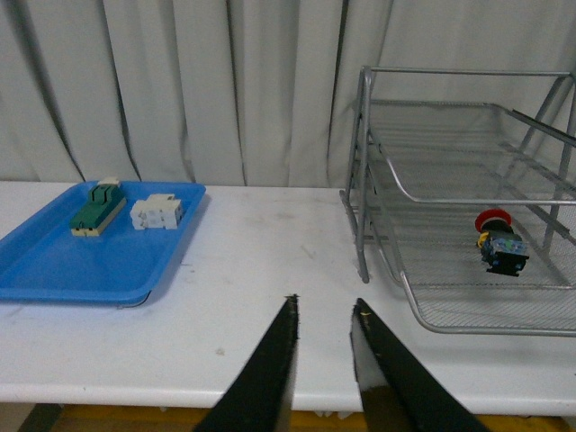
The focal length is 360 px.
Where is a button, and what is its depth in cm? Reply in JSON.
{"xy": [501, 243], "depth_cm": 36.4}
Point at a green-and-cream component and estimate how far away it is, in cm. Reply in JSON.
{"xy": [96, 206], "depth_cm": 61.7}
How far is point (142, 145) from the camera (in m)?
0.689
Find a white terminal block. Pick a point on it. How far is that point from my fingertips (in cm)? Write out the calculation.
Where the fingertips would meet: pixel (319, 296), depth ≈ 10.2 cm
White terminal block: pixel (156, 211), depth ≈ 59.2 cm
Ahead = object depth − fingertip depth = 59.2 − 10.2 = 49.0 cm
Right of the fingertips ≈ -22.6 cm
Down from the fingertips ≈ -3.7 cm
Distance = √(ahead² + right² + down²) = √(49.0² + (-22.6)² + (-3.7)²) = 54.1 cm
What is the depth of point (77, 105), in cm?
64.9
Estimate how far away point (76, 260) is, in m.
0.530
